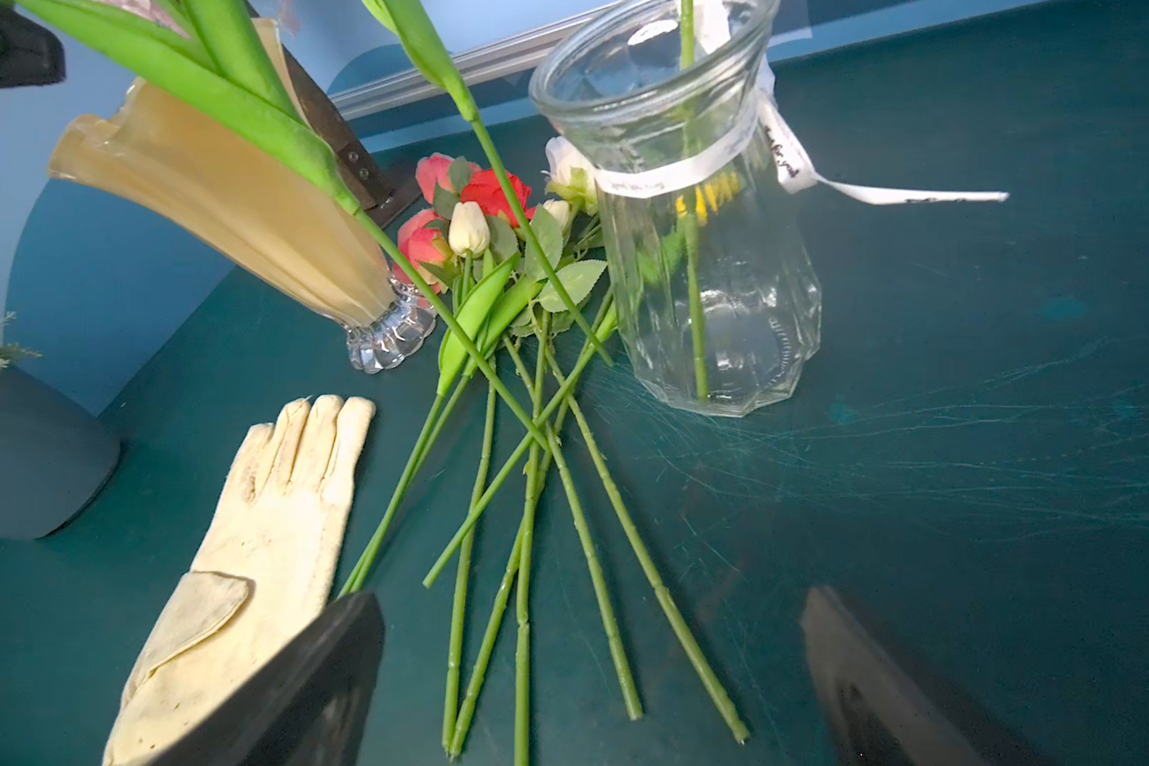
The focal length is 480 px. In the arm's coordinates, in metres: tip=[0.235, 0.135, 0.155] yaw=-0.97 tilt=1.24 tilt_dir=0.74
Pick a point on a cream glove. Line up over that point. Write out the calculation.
Cream glove: at (251, 594)
Going straight down, the gripper lands at: (714, 737)
Gap right in the image ~ -0.293 m
Gap up in the image ~ 0.078 m
Image right, in the arm's axes = (cos(yaw), sin(yaw)) = (cos(-0.97), sin(-0.97)) = (0.565, -0.825)
Image up, in the arm's axes = (-sin(yaw), cos(yaw)) = (0.825, 0.565)
Move = gap right * image right + gap up * image up = -0.293 * (0.565, -0.825) + 0.078 * (0.825, 0.565) = (-0.101, 0.286) m
New position = tip + move = (0.235, 0.135) + (-0.101, 0.286) = (0.134, 0.421) m
Distance to move = sqrt((-0.101)**2 + 0.286**2) = 0.303 m
Lined up already (within 0.02 m)? 0.303 >= 0.02, so no
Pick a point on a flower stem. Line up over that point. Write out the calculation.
Flower stem: at (599, 459)
Going straight down, the gripper lands at: (714, 737)
Gap right in the image ~ -0.045 m
Gap up in the image ~ 0.125 m
Image right, in the arm's axes = (cos(yaw), sin(yaw)) = (cos(-0.97), sin(-0.97)) = (0.565, -0.825)
Image up, in the arm's axes = (-sin(yaw), cos(yaw)) = (0.825, 0.565)
Move = gap right * image right + gap up * image up = -0.045 * (0.565, -0.825) + 0.125 * (0.825, 0.565) = (0.078, 0.108) m
New position = tip + move = (0.235, 0.135) + (0.078, 0.108) = (0.313, 0.243) m
Distance to move = sqrt(0.078**2 + 0.108**2) = 0.133 m
Lined up already (within 0.02 m)? 0.133 >= 0.02, so no
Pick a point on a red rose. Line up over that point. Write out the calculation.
Red rose: at (480, 191)
Going straight down, the gripper lands at: (714, 737)
Gap right in the image ~ -0.133 m
Gap up in the image ~ 0.364 m
Image right, in the arm's axes = (cos(yaw), sin(yaw)) = (cos(-0.97), sin(-0.97)) = (0.565, -0.825)
Image up, in the arm's axes = (-sin(yaw), cos(yaw)) = (0.825, 0.565)
Move = gap right * image right + gap up * image up = -0.133 * (0.565, -0.825) + 0.364 * (0.825, 0.565) = (0.225, 0.315) m
New position = tip + move = (0.235, 0.135) + (0.225, 0.315) = (0.460, 0.450) m
Distance to move = sqrt(0.225**2 + 0.315**2) = 0.387 m
Lined up already (within 0.02 m)? 0.387 >= 0.02, so no
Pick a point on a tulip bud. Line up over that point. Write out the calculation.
Tulip bud: at (471, 236)
Going straight down, the gripper lands at: (714, 737)
Gap right in the image ~ -0.136 m
Gap up in the image ~ 0.310 m
Image right, in the arm's axes = (cos(yaw), sin(yaw)) = (cos(-0.97), sin(-0.97)) = (0.565, -0.825)
Image up, in the arm's axes = (-sin(yaw), cos(yaw)) = (0.825, 0.565)
Move = gap right * image right + gap up * image up = -0.136 * (0.565, -0.825) + 0.310 * (0.825, 0.565) = (0.179, 0.287) m
New position = tip + move = (0.235, 0.135) + (0.179, 0.287) = (0.414, 0.422) m
Distance to move = sqrt(0.179**2 + 0.287**2) = 0.338 m
Lined up already (within 0.02 m)? 0.338 >= 0.02, so no
